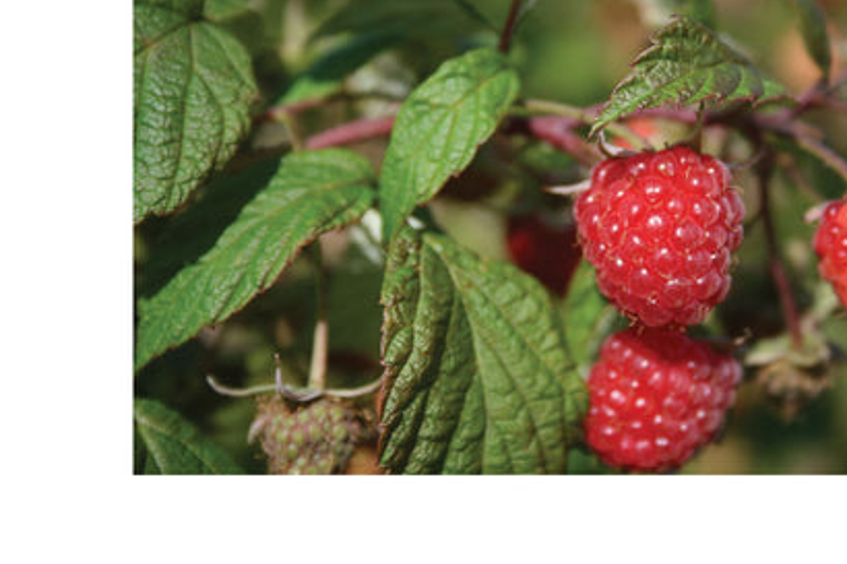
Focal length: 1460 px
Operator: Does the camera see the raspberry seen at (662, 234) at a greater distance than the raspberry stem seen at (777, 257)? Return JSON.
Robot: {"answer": false}
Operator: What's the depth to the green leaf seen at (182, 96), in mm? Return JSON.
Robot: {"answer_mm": 176}
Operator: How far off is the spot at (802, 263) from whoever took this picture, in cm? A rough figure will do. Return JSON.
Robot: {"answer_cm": 22}
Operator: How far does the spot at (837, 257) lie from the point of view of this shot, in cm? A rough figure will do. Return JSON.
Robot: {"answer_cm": 18}
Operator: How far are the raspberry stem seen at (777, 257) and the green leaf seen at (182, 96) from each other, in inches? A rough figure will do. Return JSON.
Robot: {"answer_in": 3}
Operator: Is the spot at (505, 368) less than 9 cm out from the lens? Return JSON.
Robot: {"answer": false}
